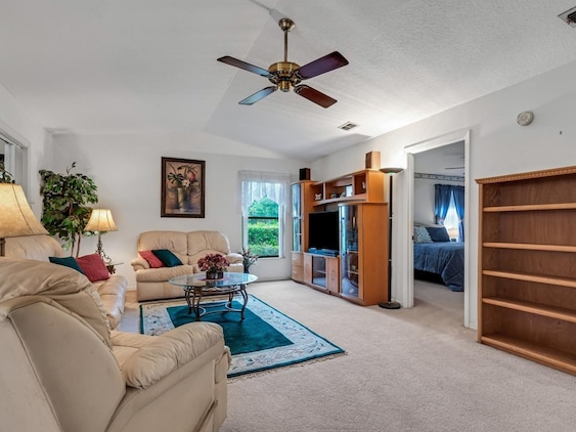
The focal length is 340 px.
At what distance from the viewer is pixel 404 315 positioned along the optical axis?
409 centimetres

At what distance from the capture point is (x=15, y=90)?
3.56 meters

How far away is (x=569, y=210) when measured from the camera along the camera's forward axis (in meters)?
2.71

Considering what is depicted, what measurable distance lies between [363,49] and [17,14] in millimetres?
2593

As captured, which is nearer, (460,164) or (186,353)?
(186,353)

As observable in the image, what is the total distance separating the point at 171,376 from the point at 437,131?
387cm

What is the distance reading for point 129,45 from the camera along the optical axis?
292 centimetres

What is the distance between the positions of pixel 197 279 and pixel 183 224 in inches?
94.7

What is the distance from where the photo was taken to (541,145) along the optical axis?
295cm

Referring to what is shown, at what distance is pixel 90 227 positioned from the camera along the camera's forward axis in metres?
4.95

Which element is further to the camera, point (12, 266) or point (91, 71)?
point (91, 71)

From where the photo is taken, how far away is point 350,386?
7.67 feet

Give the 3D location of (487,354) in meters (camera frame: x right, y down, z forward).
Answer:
(1.71, 1.19, 2.85)

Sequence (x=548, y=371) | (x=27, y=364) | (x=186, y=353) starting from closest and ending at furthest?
(x=27, y=364) → (x=186, y=353) → (x=548, y=371)

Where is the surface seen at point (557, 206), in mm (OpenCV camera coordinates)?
(2104, -77, 2579)

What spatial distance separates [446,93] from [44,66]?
3.90 m

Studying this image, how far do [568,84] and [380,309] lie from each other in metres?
3.07

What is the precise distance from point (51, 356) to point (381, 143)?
4.77 m

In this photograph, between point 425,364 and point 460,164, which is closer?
point 425,364

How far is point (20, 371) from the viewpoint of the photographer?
0.92 metres

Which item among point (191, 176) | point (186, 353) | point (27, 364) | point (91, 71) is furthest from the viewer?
point (191, 176)

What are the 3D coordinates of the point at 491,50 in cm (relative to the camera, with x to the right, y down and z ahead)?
(169, -137, 276)

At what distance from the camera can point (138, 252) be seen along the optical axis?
5.43 m
